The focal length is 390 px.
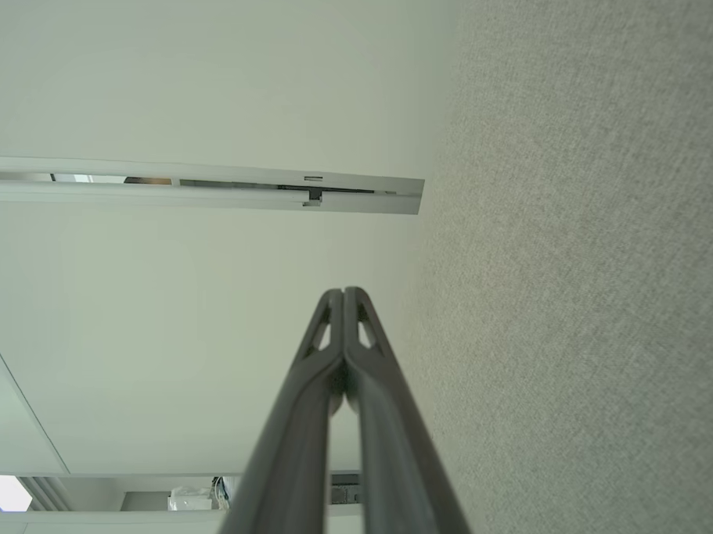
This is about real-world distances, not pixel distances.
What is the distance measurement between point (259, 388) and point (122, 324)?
0.390m

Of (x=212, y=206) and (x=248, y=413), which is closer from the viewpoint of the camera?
(x=212, y=206)

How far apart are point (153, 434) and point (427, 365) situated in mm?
1065

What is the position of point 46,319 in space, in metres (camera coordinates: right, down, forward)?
(-0.708, 0.120, 0.831)

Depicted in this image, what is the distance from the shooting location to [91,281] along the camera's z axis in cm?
79.6

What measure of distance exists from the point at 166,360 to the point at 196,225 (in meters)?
0.399

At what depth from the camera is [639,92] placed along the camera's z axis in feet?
0.532

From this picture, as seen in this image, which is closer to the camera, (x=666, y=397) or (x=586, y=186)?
(x=666, y=397)

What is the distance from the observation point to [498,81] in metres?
0.273

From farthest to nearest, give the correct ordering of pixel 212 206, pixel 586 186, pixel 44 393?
pixel 44 393 → pixel 212 206 → pixel 586 186

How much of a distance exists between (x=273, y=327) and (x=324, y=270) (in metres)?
0.205

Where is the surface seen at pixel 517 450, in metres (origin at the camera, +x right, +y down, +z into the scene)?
(0.096, 0.110, 0.236)

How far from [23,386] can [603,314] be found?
1266 millimetres

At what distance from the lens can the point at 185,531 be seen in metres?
0.963

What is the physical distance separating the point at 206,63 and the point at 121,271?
0.466 m

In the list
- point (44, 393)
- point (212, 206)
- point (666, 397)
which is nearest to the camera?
point (666, 397)

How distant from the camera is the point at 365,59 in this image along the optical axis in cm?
64.2

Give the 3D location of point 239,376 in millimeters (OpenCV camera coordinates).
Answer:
(-313, 293, 1017)

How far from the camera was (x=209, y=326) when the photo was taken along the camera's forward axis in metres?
0.912

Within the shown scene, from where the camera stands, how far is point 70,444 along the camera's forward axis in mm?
1083

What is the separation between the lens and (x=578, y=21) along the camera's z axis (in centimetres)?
19.7

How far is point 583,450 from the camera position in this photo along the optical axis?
0.188m

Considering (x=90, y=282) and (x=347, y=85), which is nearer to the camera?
(x=347, y=85)
